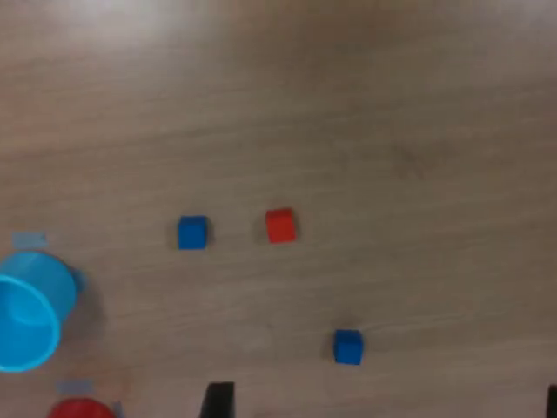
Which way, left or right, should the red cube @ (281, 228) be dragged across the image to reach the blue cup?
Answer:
left
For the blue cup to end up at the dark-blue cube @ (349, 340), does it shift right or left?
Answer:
right
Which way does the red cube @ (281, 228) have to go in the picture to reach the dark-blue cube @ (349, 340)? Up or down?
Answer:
down
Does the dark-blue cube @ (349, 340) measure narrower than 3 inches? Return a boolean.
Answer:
true
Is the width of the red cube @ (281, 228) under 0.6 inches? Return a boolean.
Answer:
false
